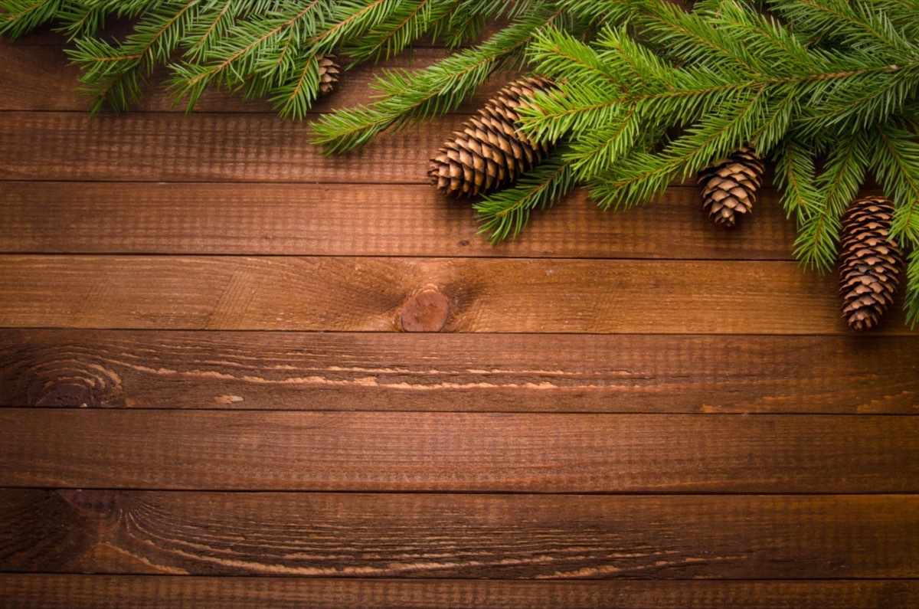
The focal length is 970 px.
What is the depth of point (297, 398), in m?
0.683
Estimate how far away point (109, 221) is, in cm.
69.9
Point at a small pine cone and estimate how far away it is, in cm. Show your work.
Position in the image: (868, 262)
Edges: (864, 329), (870, 197)
Size in the image = √((870 − 864)² + (329 − 197)²) = 132 px
Physical size ≈ 9.0 cm
Depth = focal length × physical size ÷ size in the image = 970 × 9.0 ÷ 132 = 66.1 cm
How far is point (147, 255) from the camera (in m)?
0.696
